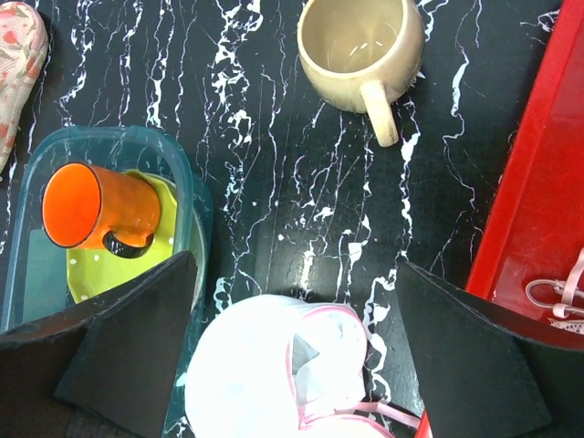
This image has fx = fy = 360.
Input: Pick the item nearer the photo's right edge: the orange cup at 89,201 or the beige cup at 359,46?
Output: The beige cup
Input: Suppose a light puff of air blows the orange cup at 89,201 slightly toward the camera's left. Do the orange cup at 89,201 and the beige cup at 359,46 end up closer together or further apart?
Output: Further apart
